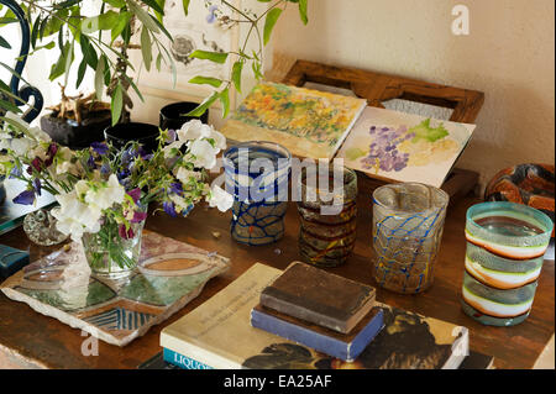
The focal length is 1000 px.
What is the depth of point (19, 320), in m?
0.924
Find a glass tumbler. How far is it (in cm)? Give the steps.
Position in the image: (503, 261)
Opposite edges: (492, 325), (513, 203)
Size in the image = √((513 - 492)² + (325 - 203)²) = 124 px
Physical size ≈ 11.4 cm
Distance from the camera = focal length × physical size / size in the image = 1000 × 11.4 / 124 = 91.9 cm
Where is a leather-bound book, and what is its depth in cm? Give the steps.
Position in the image: (319, 332)
Opposite edges: (251, 322), (372, 339)
Size in the image = √((372 - 251)² + (339 - 322)²) = 122 px
Physical size ≈ 10.4 cm
Distance from the camera = focal length × physical size / size in the image = 1000 × 10.4 / 122 = 85.2 cm
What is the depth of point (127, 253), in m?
0.970
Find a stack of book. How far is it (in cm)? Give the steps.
Position in the image: (271, 350)
Opposite edges: (162, 330), (491, 357)
Size in the image = √((491 - 162)² + (357 - 330)²) = 330 px
Physical size ≈ 28.3 cm
Distance from the camera = focal length × physical size / size in the image = 1000 × 28.3 / 330 = 85.8 cm
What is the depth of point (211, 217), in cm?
112.2
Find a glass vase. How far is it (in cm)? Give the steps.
Position in the image: (407, 235)
Opposite edges: (402, 293), (412, 183)
Size in the image = √((412 - 402)² + (293 - 183)²) = 110 px
Physical size ≈ 10.6 cm
Distance from the camera = focal length × physical size / size in the image = 1000 × 10.6 / 110 = 96.4 cm
